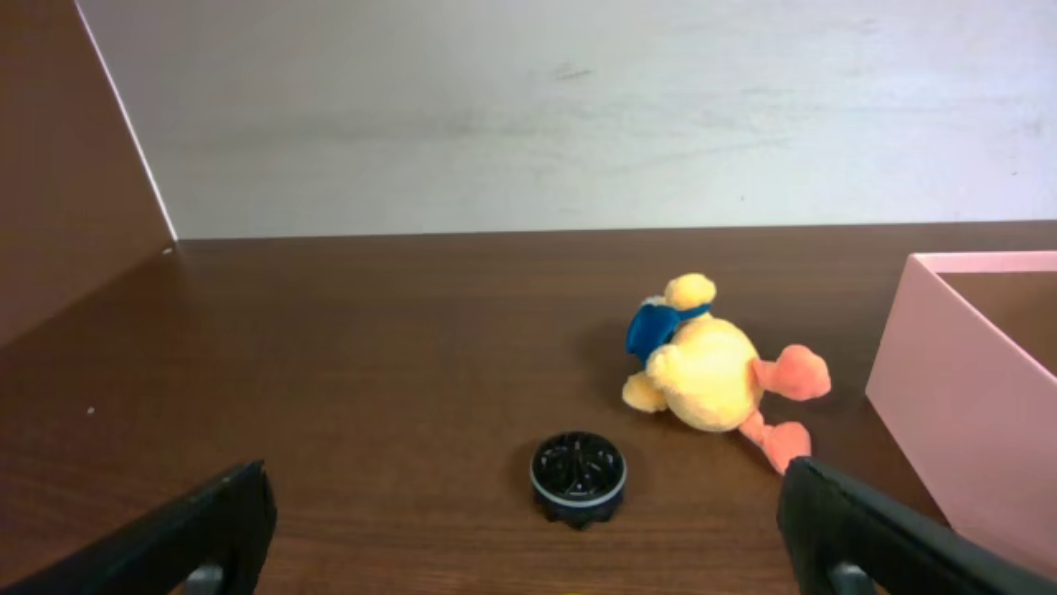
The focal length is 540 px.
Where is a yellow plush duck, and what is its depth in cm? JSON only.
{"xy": [706, 377], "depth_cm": 30.5}
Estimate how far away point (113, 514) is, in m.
0.31
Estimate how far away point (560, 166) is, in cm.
58.8
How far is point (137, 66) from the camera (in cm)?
58.2
